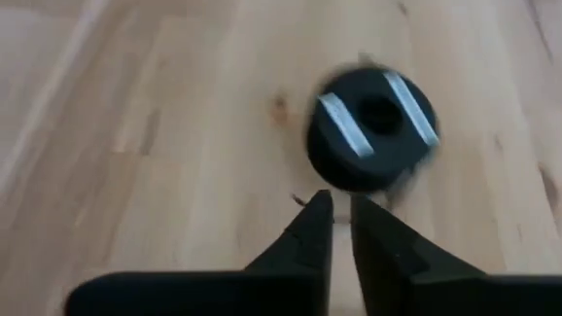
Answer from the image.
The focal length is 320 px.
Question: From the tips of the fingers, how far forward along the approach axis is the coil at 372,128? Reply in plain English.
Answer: For the fingertips to be even with the coil at 372,128, the arm must advance 0.060 meters.

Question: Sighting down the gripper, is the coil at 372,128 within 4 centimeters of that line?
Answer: yes

